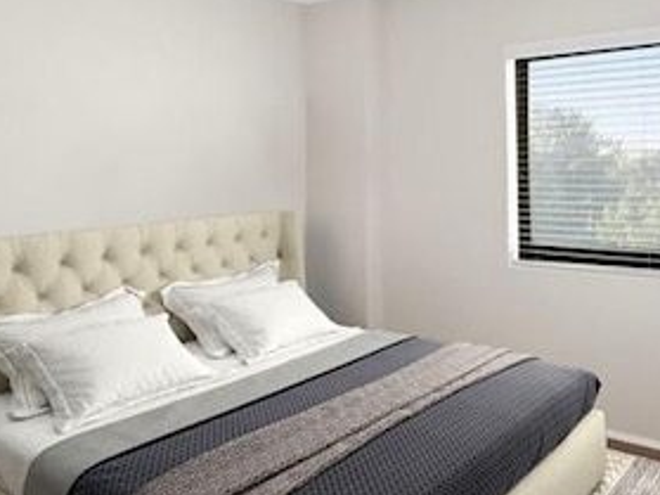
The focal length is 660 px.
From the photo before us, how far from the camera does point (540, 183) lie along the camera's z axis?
3.63m

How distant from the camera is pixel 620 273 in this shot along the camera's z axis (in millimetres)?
3296

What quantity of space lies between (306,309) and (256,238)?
2.09 feet

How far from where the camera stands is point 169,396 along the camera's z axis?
2755 millimetres

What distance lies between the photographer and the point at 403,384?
2.67 m

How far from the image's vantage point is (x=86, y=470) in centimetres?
215

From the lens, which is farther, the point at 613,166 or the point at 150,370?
the point at 613,166

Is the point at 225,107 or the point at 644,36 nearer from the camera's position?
the point at 644,36

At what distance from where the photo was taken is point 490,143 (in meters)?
3.69

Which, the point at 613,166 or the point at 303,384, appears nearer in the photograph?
the point at 303,384

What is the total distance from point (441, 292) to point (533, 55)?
1.50 meters

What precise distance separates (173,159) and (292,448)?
204cm

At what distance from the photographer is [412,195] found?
161 inches

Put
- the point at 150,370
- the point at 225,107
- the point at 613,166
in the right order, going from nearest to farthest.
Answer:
the point at 150,370
the point at 613,166
the point at 225,107

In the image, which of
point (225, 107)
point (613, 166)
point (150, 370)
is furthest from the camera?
point (225, 107)

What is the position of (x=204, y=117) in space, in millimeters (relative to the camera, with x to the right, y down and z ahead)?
(-695, -754, 3830)

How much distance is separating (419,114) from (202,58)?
1.31m

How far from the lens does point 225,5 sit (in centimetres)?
386

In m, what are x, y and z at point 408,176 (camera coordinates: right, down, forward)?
(0.50, -0.45, 4.10)

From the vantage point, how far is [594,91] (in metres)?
3.36

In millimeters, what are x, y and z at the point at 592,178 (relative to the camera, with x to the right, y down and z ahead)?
(1419, -372, 3419)

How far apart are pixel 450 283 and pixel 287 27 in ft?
6.36

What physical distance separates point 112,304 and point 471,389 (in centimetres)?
162
